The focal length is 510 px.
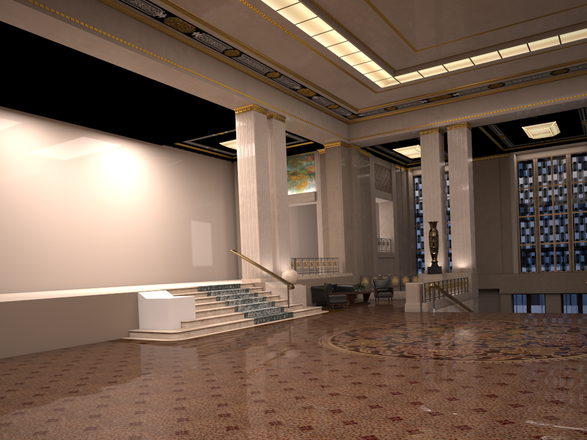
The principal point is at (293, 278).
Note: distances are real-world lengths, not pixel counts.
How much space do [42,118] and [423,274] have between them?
1333 centimetres

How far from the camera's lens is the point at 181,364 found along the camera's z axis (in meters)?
7.38

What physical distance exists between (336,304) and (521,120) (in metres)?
10.1

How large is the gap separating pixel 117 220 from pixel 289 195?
25.0ft

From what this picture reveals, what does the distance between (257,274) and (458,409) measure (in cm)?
1127

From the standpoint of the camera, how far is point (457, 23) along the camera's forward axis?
12.9 metres

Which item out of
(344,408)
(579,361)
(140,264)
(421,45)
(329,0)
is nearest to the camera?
(344,408)

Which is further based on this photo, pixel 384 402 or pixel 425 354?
pixel 425 354

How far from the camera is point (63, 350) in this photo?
9.25m

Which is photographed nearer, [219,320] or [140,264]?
[219,320]

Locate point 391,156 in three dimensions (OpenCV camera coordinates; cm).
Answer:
(468, -578, 2406)

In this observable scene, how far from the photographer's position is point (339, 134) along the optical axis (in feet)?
65.0

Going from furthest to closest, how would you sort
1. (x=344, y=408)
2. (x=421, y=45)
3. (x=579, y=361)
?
(x=421, y=45), (x=579, y=361), (x=344, y=408)

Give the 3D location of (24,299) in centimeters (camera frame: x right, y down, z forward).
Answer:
(-500, 40, 938)

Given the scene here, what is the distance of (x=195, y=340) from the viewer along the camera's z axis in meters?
10.00

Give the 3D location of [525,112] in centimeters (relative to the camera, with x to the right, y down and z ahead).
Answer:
(791, -565, 1719)

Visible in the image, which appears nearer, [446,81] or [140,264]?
[446,81]

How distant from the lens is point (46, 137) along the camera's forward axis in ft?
51.3

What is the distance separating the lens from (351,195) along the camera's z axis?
2072 centimetres

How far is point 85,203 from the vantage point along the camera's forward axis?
1673 cm

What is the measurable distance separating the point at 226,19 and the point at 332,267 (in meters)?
10.1

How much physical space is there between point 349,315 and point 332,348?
555 cm

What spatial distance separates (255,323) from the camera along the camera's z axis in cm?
1248
